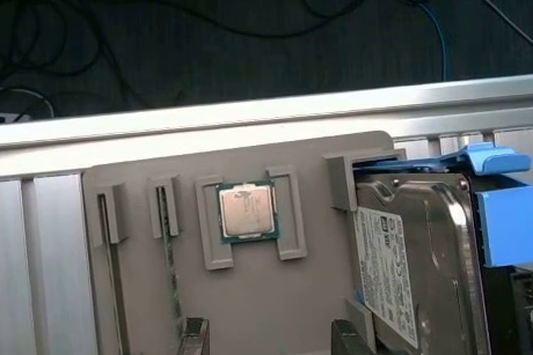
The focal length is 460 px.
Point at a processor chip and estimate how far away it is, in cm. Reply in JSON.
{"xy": [246, 204], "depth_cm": 29.0}
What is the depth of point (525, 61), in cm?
118.1
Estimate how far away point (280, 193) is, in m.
0.295
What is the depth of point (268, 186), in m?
0.292
